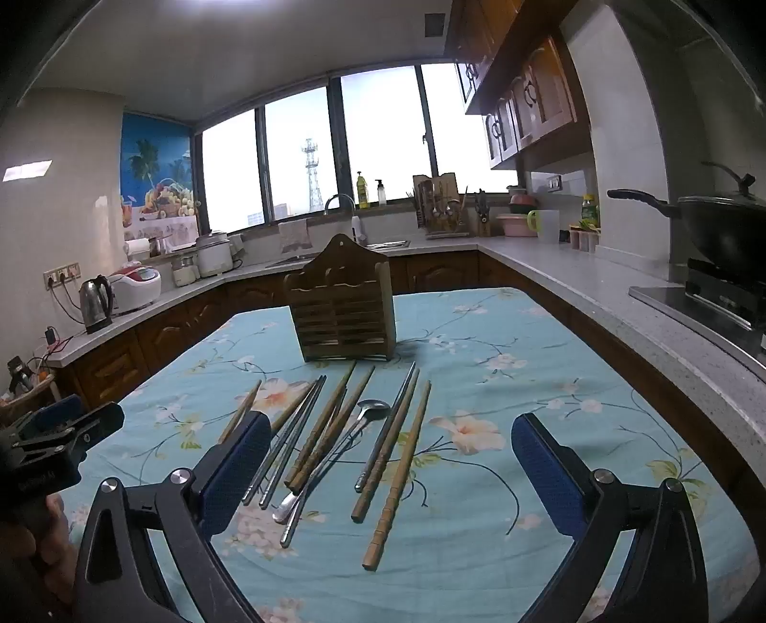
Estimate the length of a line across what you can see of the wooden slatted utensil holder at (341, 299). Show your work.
Real size ~ 18.9 cm
Edge pixels: (333, 236), (344, 358)
Size in the image = sqrt((344 - 333)**2 + (358 - 236)**2) = 122 px
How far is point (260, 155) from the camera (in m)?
1.899
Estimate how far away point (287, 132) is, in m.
1.845
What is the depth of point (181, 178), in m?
1.759
